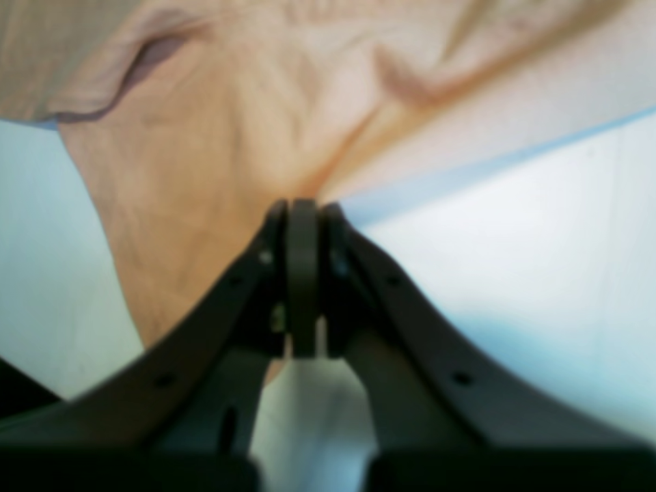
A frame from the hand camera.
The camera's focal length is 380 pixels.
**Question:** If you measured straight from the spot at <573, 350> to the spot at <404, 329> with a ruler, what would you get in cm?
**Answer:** 5.9

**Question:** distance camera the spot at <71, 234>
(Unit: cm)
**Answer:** 18.6

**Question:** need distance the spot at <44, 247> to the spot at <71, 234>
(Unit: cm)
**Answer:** 2.3

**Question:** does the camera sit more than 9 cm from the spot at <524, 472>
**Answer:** No

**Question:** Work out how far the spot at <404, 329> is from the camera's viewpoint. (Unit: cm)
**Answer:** 6.9

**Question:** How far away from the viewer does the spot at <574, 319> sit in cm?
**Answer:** 9.9

